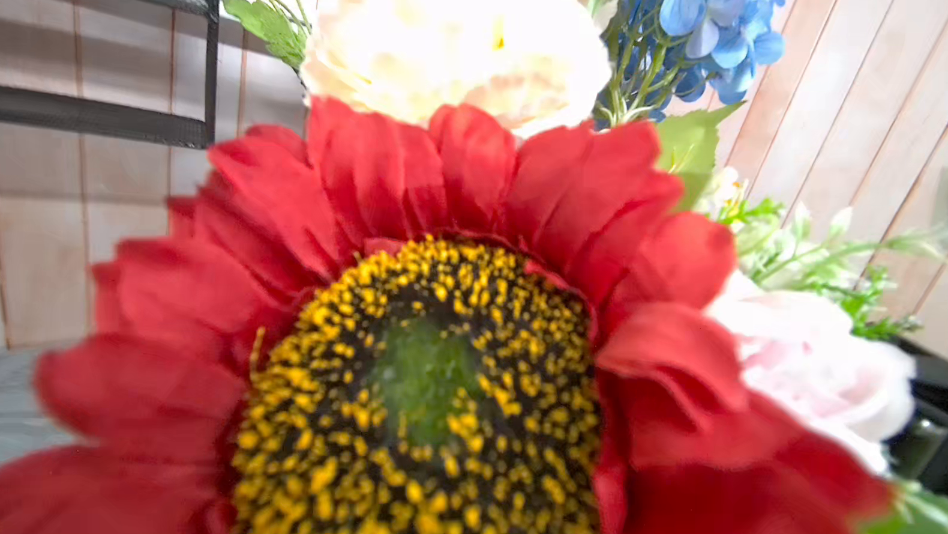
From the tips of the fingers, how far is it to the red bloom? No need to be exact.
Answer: 49 millimeters
